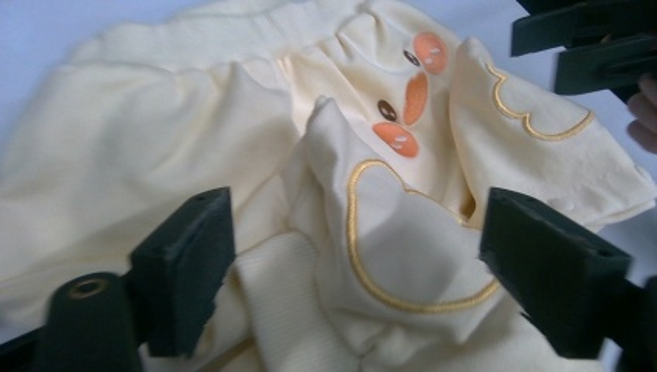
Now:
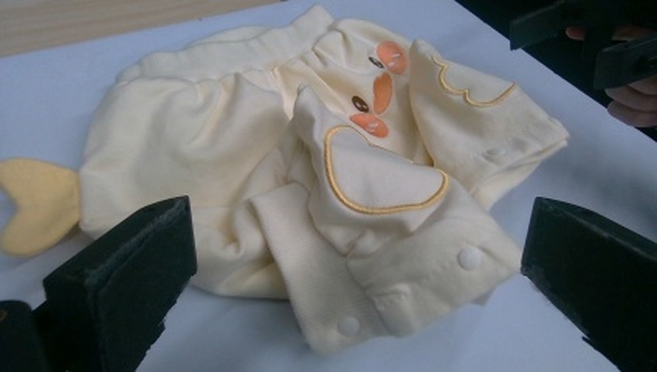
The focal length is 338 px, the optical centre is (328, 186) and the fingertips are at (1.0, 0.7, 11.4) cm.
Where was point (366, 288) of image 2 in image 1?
out of view
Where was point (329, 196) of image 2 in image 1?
[348, 275]
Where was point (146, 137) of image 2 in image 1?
[93, 152]
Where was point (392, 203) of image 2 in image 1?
[436, 298]
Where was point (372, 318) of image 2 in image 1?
out of view
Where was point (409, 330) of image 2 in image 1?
out of view
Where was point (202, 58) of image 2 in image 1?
[189, 36]
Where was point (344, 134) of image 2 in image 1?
[373, 174]
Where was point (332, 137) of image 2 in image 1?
[357, 182]
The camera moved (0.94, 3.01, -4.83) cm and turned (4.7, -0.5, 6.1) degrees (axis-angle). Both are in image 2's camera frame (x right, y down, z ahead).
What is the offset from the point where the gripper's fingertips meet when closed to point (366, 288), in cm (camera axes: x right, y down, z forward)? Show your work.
In image 1: out of view, so can't triangulate
Depth ≈ 14.1 cm
Right of the camera = (x - centre x) * depth / focal length = (366 - 328) * 14.1 / 338 = 1.6 cm
Down from the camera = (y - centre y) * depth / focal length = (288 - 186) * 14.1 / 338 = 4.3 cm
From the fingertips = (right, down, depth) - fingertips = (1.6, 4.3, 14.1) - (1.0, 0.7, 11.4) = (0.6, 3.6, 2.7) cm
Between the fingers? no
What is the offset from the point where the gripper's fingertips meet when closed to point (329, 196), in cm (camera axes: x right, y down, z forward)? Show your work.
In image 1: (348, 275)
Lens distortion: small
Corrected for the turn = (348, 275) rotated by (-4.7, 0.5, -6.1) degrees = (363, 303)
Shift in y = 303 - 196 = 107 px
Pixels from centre = 303 - 186 = 117 px
Depth = (focal length * move down - pixels from centre * move ahead) / shift = (338 * 3.01 - 117 * (-4.83)) / 107 = (1017.38 - (-565.11)) / 107 = 1582.49 / 107 = 14.8 cm
Right of the camera = (x - centre x) * depth / focal length = (329 - 328) * 14.8 / 338 = 0.0 cm
Down from the camera = (y - centre y) * depth / focal length = (196 - 186) * 14.8 / 338 = 0.4 cm
From the fingertips = (right, down, depth) - fingertips = (0.0, 0.4, 14.8) - (1.0, 0.7, 11.4) = (-1.0, -0.3, 3.4) cm
Between the fingers? no
